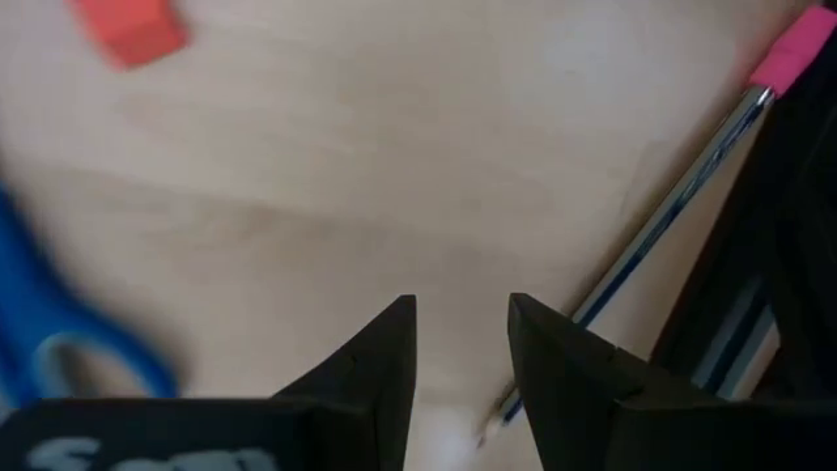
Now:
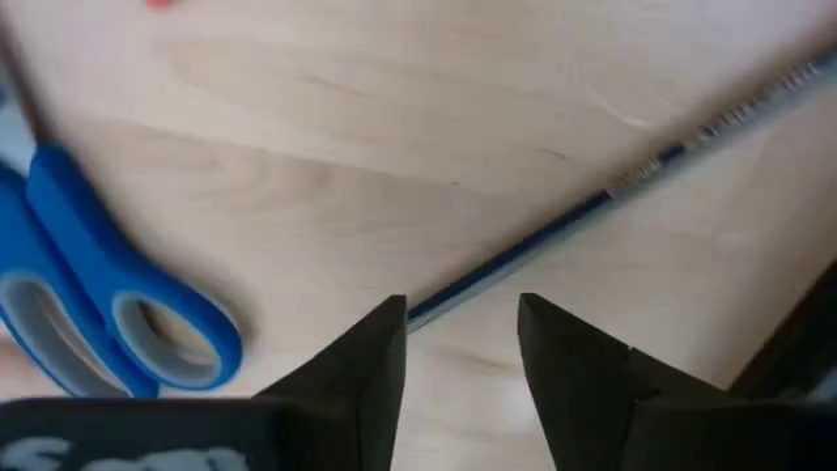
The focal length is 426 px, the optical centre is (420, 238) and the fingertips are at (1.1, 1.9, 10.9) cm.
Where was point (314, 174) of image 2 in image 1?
[253, 218]
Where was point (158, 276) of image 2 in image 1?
[92, 319]
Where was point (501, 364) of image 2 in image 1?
[427, 396]
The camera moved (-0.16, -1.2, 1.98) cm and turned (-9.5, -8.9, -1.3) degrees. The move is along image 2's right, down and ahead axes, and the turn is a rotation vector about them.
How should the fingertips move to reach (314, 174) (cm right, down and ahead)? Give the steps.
Match in image 1: (253, 218)
Lens distortion: small
Corrected for the turn = (253, 218) rotated by (9.5, 8.9, 1.3) degrees = (324, 146)
Disparity in y = 146 - 174 = -28 px
Pixels from centre = 146 - 238 = -92 px
Depth = (focal length * move down - pixels from centre * move ahead) / disparity = (426 * (-1.2) - (-92) * 1.98) / (-28) = (-511.2 - (-182.16)) / (-28) = -329.04 / (-28) = 11.8 cm
Right of the camera = (x - centre x) * depth / focal length = (314 - 420) * 11.8 / 426 = -2.9 cm
Down from the camera = (y - centre y) * depth / focal length = (174 - 238) * 11.8 / 426 = -1.8 cm
Offset = (right, down, depth) - fingertips = (-2.9, -1.8, 11.8) - (1.1, 1.9, 10.9) = (-4.0, -3.7, 0.9) cm
Between the fingers? no
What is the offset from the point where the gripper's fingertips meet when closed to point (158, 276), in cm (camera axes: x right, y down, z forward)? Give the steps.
Match in image 1: (92, 319)
Lens distortion: small
Corrected for the turn = (92, 319) rotated by (9.5, 8.9, 1.3) degrees = (190, 237)
Disparity in y = 237 - 276 = -39 px
Pixels from centre = 237 - 238 = -1 px
Depth = (focal length * move down - pixels from centre * move ahead) / disparity = (426 * (-1.2) - (-1) * 1.98) / (-39) = (-511.2 - (-1.98)) / (-39) = -509.22 / (-39) = 13.1 cm
Right of the camera = (x - centre x) * depth / focal length = (158 - 420) * 13.1 / 426 = -8.1 cm
Down from the camera = (y - centre y) * depth / focal length = (276 - 238) * 13.1 / 426 = 1.2 cm
Offset = (right, down, depth) - fingertips = (-8.1, 1.2, 13.1) - (1.1, 1.9, 10.9) = (-9.2, -0.7, 2.2) cm
Between the fingers? no
